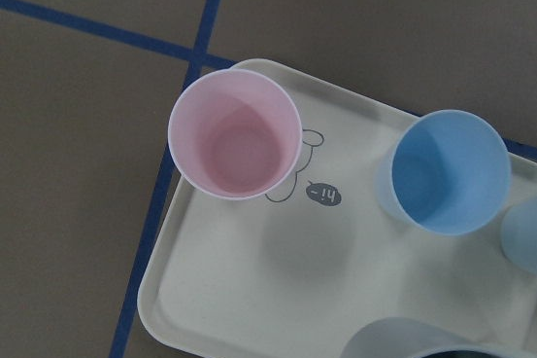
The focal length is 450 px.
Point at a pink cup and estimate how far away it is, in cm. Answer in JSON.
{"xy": [234, 125], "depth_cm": 34.2}
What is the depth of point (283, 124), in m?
0.307
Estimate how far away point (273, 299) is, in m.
0.343
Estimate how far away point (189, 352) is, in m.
0.331
